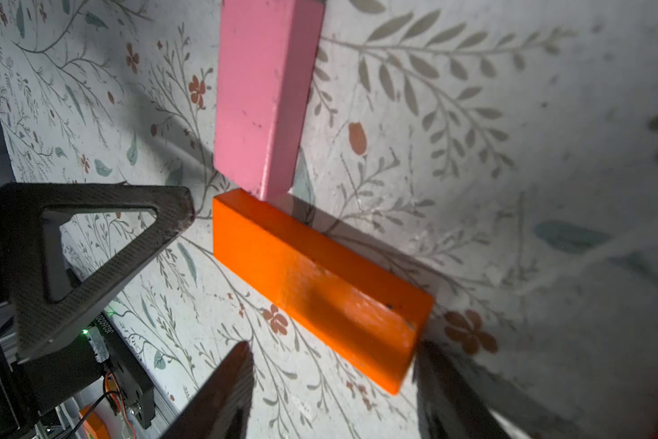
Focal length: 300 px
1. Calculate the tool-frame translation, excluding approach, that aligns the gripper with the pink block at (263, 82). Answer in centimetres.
Move the gripper 2.3 centimetres to the left and 7.4 centimetres up.
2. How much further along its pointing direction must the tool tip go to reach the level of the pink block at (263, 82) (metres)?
0.031 metres or so.
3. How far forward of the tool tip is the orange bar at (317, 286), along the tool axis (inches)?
Approx. 0.4 inches.
